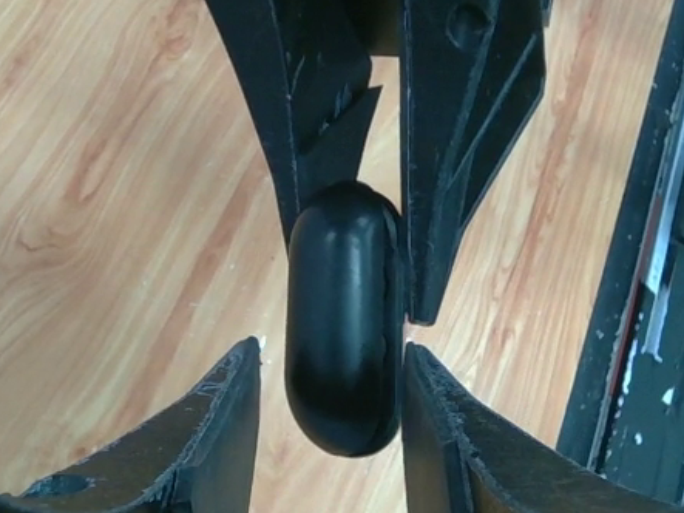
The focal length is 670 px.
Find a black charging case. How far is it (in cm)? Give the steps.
Pixel: (343, 319)
Opposite edges: (340, 456), (350, 179)
Apparent size = √((350 - 340)² + (456 - 179)²) = 277 px
Real size ≈ 6.7 cm
Distance from the camera = focal length · real size / apparent size = 670 · 6.7 / 277 = 16.2 cm
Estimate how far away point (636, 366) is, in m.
0.492
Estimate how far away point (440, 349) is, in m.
0.458
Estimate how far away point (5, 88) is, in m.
0.441
